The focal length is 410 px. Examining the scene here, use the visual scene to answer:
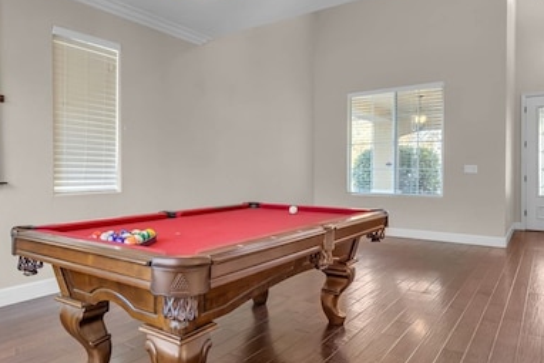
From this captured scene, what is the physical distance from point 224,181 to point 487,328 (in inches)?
127

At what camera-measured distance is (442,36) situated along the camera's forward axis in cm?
657

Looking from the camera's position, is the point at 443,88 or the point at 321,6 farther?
the point at 443,88

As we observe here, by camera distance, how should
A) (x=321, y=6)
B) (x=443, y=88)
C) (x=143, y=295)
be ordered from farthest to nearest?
(x=443, y=88) → (x=321, y=6) → (x=143, y=295)

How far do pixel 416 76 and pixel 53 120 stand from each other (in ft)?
17.8

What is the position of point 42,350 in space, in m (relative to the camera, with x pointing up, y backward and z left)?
(-0.99, -2.26, 1.35)

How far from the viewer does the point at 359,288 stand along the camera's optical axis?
3.90 metres

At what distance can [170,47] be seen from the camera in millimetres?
4440

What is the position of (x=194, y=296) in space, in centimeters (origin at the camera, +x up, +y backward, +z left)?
(-39, -137, 27)

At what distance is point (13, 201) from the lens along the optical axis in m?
2.99

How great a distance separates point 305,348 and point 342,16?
20.1ft

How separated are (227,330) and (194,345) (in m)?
1.25

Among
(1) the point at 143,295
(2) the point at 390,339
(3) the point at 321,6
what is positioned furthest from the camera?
(3) the point at 321,6

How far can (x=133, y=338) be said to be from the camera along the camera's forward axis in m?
2.53

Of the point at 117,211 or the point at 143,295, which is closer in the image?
the point at 143,295

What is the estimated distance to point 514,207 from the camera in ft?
25.5

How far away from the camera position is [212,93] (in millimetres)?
5141

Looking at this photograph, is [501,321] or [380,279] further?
[380,279]

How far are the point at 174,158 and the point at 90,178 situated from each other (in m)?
1.09

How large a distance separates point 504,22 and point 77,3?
557 cm

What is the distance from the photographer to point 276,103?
6.50 meters

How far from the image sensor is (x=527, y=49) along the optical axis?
756 centimetres

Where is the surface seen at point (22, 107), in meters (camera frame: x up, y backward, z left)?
(0.59, -3.02, 2.00)
